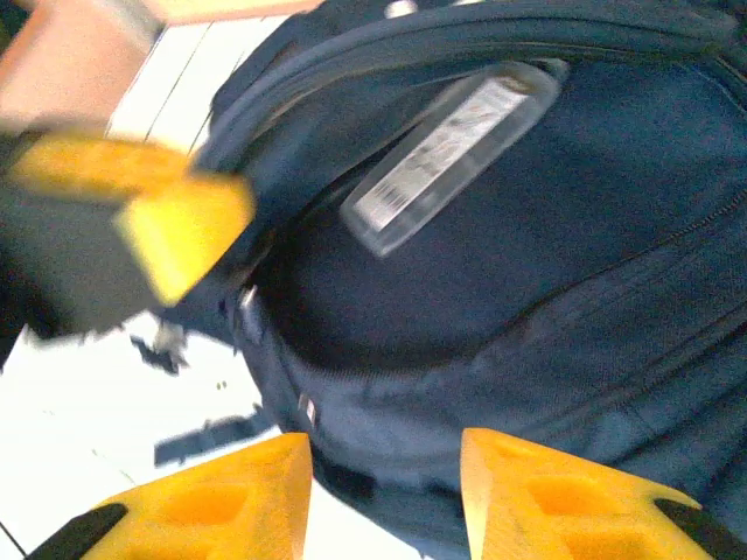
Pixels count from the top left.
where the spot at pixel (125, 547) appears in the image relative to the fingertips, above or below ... below
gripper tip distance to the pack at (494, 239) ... 14.7cm
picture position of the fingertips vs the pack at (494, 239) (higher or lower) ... lower
